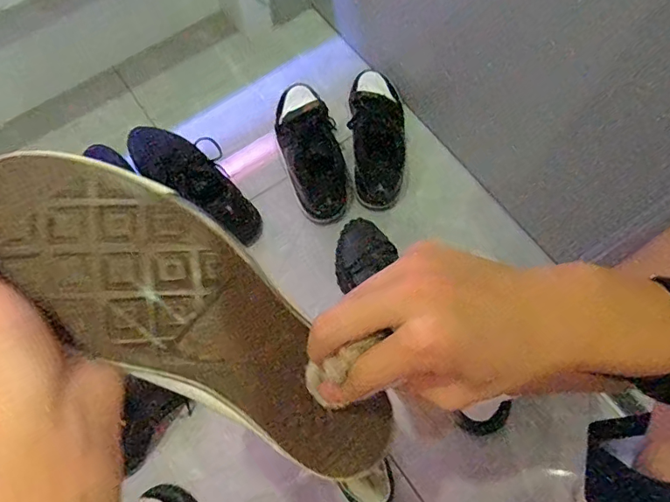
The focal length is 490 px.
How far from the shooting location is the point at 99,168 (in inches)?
10.76

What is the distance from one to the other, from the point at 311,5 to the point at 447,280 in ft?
3.182

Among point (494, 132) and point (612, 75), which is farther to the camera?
point (494, 132)

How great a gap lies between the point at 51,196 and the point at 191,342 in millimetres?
112

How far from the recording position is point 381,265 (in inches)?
31.81

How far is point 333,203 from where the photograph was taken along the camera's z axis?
0.876 meters

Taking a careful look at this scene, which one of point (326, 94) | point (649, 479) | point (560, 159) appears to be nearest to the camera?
point (649, 479)

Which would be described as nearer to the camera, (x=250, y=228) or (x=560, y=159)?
(x=560, y=159)

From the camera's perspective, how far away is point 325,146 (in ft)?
2.870

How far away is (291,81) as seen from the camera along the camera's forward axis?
101.2 centimetres

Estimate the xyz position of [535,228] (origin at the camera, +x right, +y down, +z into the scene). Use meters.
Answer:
(0.361, -0.040, 0.876)

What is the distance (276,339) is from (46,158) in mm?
165

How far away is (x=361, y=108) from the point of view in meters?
0.896

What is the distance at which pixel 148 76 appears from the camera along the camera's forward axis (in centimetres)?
101.1

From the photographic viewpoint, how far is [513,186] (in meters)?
0.859

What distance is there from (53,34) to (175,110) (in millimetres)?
257

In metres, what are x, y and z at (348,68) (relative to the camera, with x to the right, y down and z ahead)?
(0.029, -0.384, 1.025)

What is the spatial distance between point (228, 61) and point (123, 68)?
0.700 ft

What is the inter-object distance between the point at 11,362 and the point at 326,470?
0.623 feet

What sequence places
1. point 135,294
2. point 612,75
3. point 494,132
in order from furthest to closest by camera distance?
point 494,132 > point 612,75 > point 135,294

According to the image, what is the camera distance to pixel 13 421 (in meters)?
0.214

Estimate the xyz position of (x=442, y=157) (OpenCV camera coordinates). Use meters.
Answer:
(0.209, -0.182, 0.951)

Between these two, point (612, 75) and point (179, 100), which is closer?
point (612, 75)
